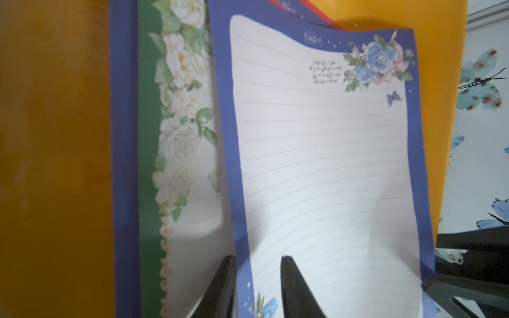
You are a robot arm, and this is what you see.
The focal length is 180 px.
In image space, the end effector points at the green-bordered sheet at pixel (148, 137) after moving up.
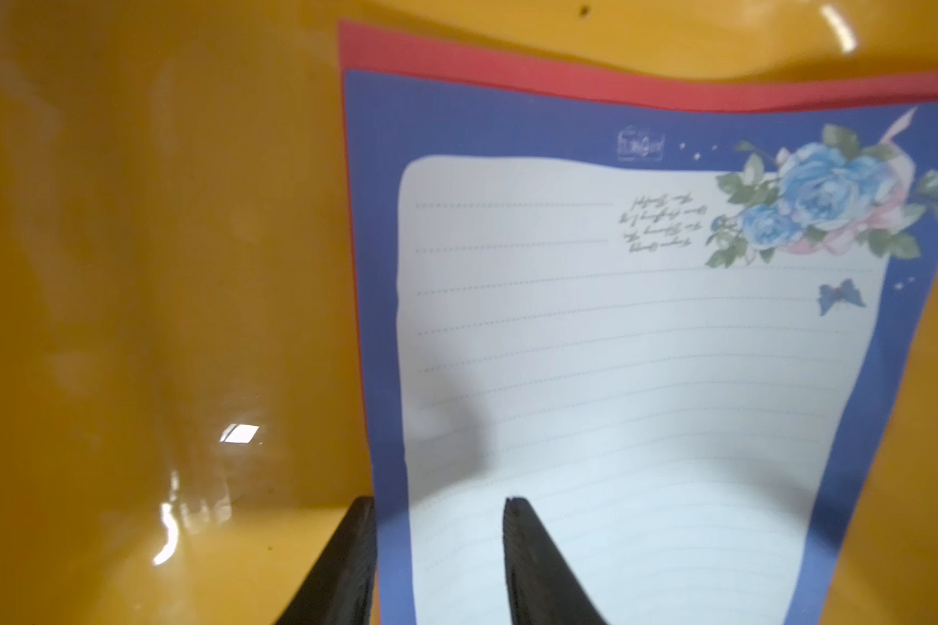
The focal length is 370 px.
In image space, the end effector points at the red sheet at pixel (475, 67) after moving up.
